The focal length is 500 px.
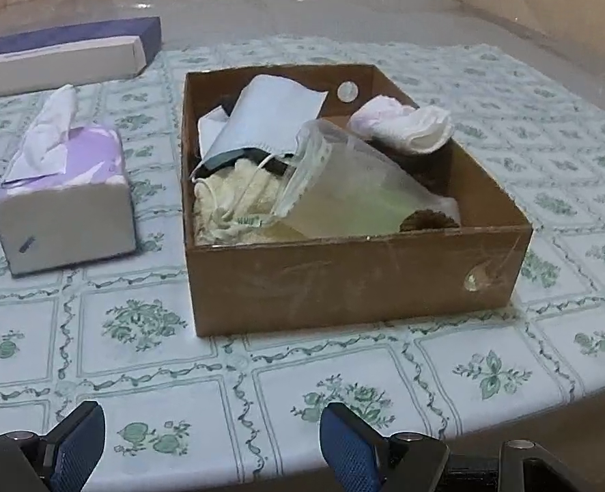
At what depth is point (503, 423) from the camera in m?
0.26

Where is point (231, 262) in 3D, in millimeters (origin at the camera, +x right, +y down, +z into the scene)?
(-38, 9, 274)

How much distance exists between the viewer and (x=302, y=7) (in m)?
1.22

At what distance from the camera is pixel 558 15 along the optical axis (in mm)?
1233

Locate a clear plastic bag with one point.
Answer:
(351, 186)

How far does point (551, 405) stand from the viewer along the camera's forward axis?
0.905 ft

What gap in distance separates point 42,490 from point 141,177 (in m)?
0.42

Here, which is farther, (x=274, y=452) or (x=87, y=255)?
(x=87, y=255)

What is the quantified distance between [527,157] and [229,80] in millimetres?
356

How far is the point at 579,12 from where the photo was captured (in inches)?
45.47

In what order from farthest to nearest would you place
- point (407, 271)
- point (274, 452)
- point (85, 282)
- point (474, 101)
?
1. point (474, 101)
2. point (85, 282)
3. point (407, 271)
4. point (274, 452)

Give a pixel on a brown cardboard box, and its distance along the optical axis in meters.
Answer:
[351,275], 0.293 meters

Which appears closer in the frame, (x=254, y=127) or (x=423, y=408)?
(x=423, y=408)

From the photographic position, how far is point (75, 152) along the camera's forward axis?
0.35 metres

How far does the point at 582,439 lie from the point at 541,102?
2.002 ft

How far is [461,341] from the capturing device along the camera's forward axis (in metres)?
0.31

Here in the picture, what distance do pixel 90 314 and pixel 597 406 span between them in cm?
34.1

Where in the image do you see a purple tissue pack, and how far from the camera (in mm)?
[71,200], 320 mm

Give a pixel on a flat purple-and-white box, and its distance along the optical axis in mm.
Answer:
(57,57), 674 mm

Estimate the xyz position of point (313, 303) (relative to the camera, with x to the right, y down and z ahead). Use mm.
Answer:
(6, 33, 300)

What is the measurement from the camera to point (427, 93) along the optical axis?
70.6 centimetres
